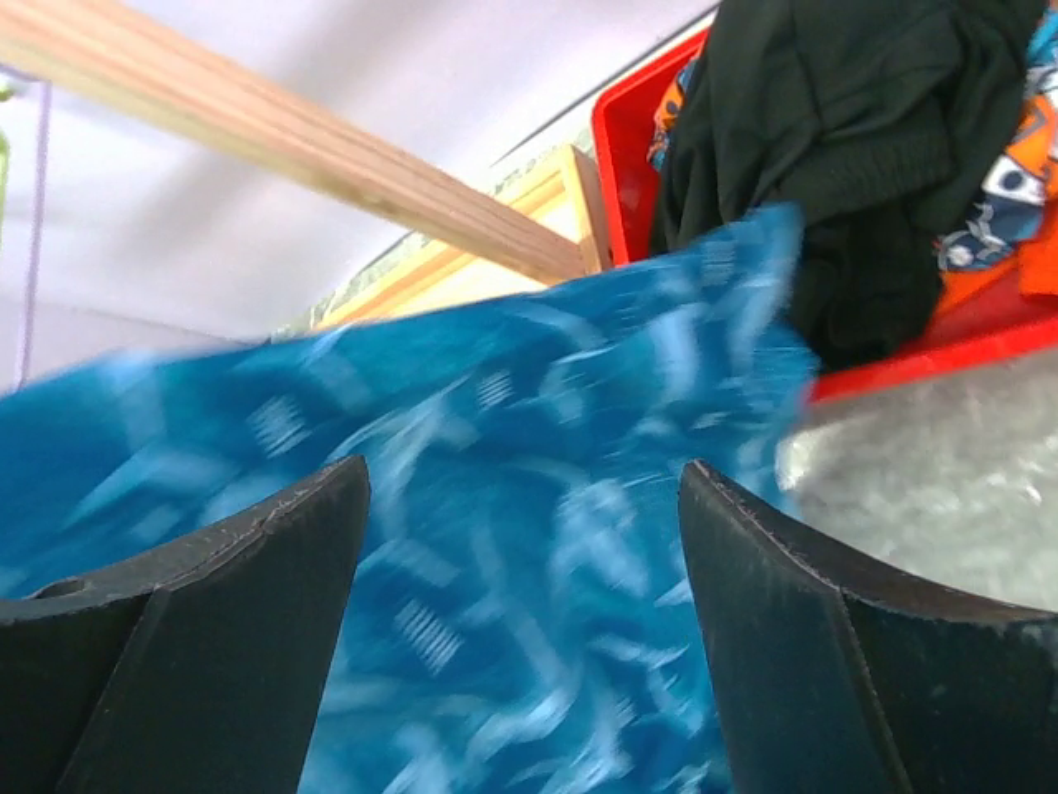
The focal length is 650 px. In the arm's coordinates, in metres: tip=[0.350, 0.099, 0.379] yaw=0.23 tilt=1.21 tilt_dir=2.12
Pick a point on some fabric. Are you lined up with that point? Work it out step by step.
Fabric: at (868, 114)
Going straight down, the gripper lands at: (898, 513)
Offset right in the picture ≈ 0.032 m, after correcting for the viewing angle (in raw pixels, the point is left of the landing spot)
Offset up in the picture ≈ 0.220 m
Picture right, in the arm's axes = (cos(yaw), sin(yaw)) = (cos(0.23), sin(0.23)) = (0.974, 0.228)
Picture up, in the arm's axes = (-sin(yaw), cos(yaw)) = (-0.228, 0.974)
Move = offset right × picture right + offset up × picture up = 0.032 × (0.974, 0.228) + 0.220 × (-0.228, 0.974) = (-0.019, 0.222) m
Target = tip + move = (0.350, 0.099) + (-0.019, 0.222) = (0.331, 0.321) m
Distance to move = √((-0.019)² + 0.222²) = 0.223 m
Lined up (within 0.02 m)? 0.223 ≥ 0.02, so no
